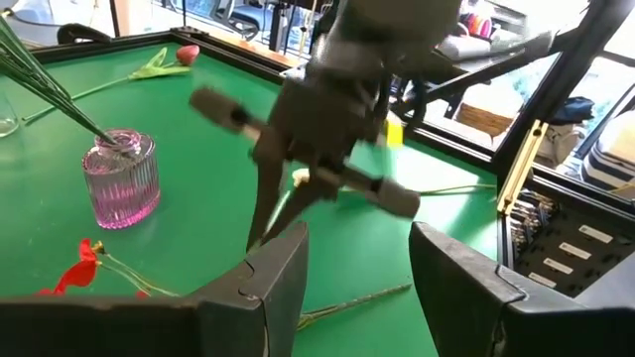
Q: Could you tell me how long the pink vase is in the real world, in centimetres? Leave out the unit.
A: 9.2
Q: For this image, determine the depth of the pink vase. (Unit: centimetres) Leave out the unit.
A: 27.4
